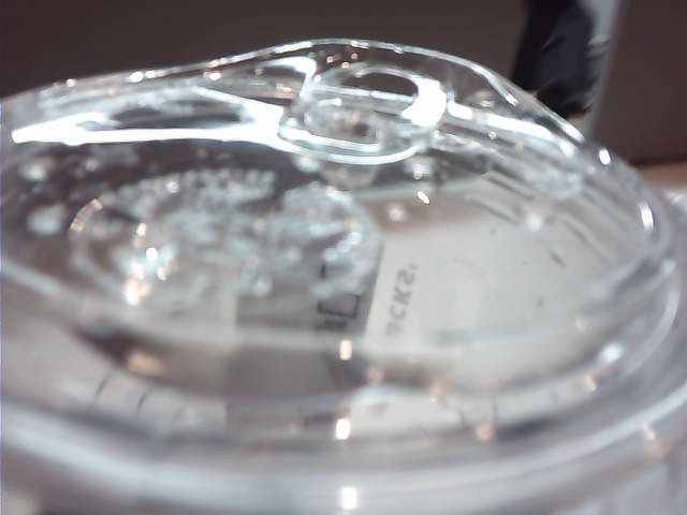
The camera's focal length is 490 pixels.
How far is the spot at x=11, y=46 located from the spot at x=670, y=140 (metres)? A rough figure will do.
Approximately 1.00 metres.
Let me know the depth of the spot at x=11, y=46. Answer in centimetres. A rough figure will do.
Approximately 45 centimetres.
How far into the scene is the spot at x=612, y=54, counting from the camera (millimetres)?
Approximately 764 millimetres.
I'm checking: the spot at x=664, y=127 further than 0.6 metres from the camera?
Yes.
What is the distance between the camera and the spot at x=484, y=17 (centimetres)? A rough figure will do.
Approximately 62 centimetres.
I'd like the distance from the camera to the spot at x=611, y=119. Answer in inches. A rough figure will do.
Approximately 33 inches.
